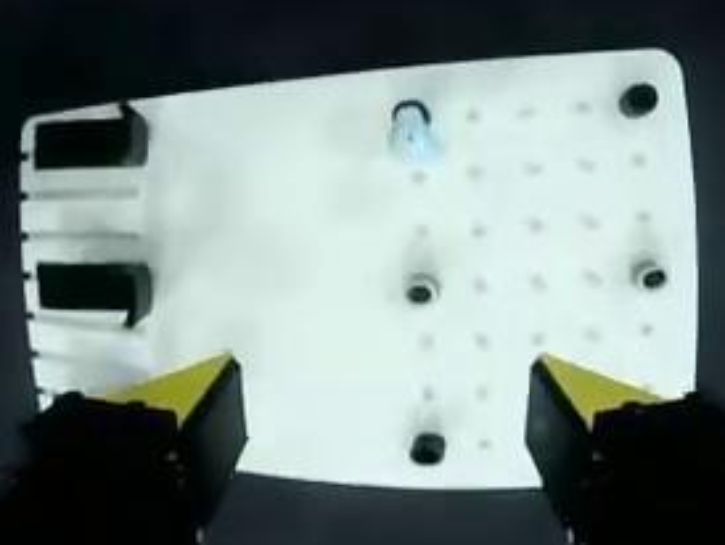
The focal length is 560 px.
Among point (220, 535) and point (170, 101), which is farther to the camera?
point (220, 535)

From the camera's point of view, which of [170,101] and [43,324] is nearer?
[170,101]

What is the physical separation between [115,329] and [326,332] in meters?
0.10

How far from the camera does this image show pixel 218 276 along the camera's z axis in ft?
0.72

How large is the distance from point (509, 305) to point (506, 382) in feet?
0.09

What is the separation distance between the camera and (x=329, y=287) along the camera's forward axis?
0.21 metres

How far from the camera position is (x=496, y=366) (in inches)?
7.76

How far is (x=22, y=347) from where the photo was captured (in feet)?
0.87

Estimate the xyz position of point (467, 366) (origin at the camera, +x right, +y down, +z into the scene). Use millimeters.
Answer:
(37, 35, 200)

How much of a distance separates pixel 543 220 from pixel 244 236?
0.367ft

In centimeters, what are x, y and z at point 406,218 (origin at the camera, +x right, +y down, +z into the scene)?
(1.5, -1.9, 19.9)

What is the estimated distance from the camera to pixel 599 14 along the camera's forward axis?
178 mm

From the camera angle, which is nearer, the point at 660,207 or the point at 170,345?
the point at 660,207

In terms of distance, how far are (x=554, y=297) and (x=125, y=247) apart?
0.18m

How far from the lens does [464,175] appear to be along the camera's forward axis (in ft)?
0.63

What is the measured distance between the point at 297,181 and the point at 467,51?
0.262 ft

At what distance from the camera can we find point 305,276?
21.1cm

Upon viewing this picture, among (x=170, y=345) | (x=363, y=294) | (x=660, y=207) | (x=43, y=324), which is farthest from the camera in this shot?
(x=43, y=324)

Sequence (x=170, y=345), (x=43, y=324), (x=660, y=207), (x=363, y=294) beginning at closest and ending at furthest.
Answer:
(x=660, y=207), (x=363, y=294), (x=170, y=345), (x=43, y=324)

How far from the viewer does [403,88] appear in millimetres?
194

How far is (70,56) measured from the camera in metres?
0.24

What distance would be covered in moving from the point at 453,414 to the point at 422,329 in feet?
0.11

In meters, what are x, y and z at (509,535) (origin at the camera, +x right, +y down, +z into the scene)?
(0.057, 0.112, 0.209)
